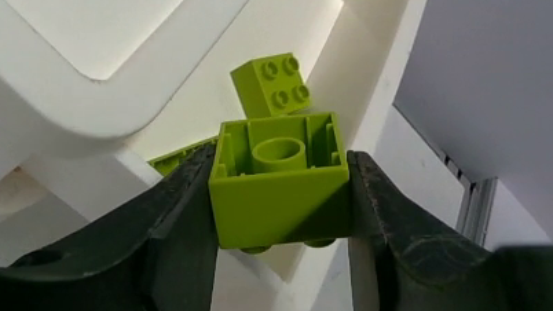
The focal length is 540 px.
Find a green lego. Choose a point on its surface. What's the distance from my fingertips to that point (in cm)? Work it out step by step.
Where the fingertips would meet: at (285, 161), depth ≈ 14.9 cm
Green lego: at (279, 174), depth ≈ 12.3 cm
Forward = object depth - fingertip depth = 12.3 - 14.9 = -2.6 cm
Right of the fingertips ≈ 0.0 cm
Down from the fingertips ≈ 0.0 cm
Distance = √(forward² + right² + down²) = √((-2.6)² + 0.0² + 0.0²) = 2.6 cm
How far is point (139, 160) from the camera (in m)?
0.170
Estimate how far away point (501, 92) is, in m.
0.674
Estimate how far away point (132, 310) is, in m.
0.070
